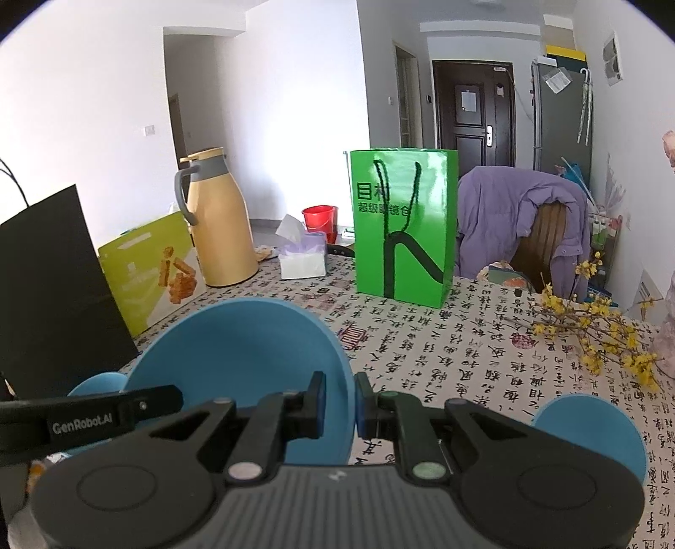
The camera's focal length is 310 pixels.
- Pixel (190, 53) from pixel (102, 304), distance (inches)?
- 176.4 in
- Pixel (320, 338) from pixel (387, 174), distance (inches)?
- 16.5 in
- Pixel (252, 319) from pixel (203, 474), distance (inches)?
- 5.5 in
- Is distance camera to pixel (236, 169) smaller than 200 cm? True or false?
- False
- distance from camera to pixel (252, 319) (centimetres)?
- 18.6 cm
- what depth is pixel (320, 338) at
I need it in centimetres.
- 16.2 cm
